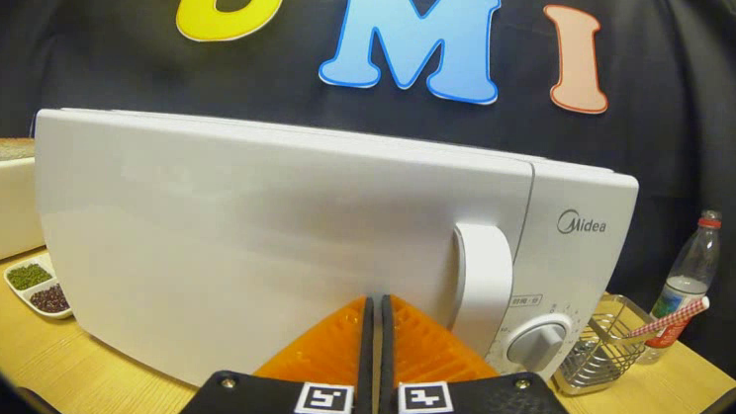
Q: Is the surface at (313, 289) located more distant from the camera compared to the upright door handle near (483, 287)? Yes or no?
A: yes
Q: Please give distance of the upright door handle near (483, 287) from the round dial near (537, 341). A rough figure will do.
A: 3 in
Q: Of the surface at (360, 90) and the surface at (443, 231), which is a longer way from the camera?
A: the surface at (360, 90)
Q: Checking: how far is the white microwave near (295, 238) from my camera right now? A rough figure will do.
A: 5 in
